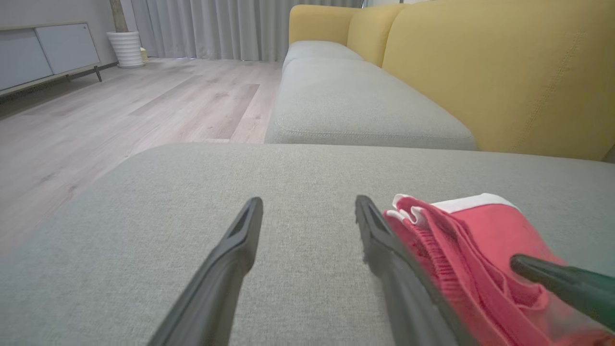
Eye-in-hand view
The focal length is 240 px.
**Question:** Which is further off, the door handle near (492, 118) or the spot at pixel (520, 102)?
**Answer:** no door handle visible

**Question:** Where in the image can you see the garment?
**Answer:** (481, 235)

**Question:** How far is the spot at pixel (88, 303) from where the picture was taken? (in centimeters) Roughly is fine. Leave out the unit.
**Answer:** 18

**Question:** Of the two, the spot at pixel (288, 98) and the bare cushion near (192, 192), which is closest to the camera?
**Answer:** bare cushion near (192, 192)

